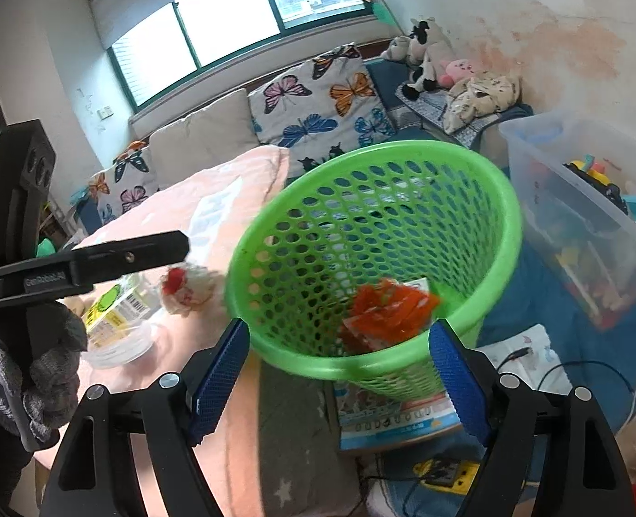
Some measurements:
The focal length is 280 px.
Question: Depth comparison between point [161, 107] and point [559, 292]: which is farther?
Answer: Point [161, 107] is farther.

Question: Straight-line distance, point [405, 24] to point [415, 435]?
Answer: About 1694mm apart.

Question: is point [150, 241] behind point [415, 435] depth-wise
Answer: no

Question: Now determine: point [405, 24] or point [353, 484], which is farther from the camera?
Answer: Point [405, 24] is deeper.

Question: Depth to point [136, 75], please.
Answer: Roughly 1627mm.

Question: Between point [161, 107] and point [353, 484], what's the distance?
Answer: Estimated: 2390mm.

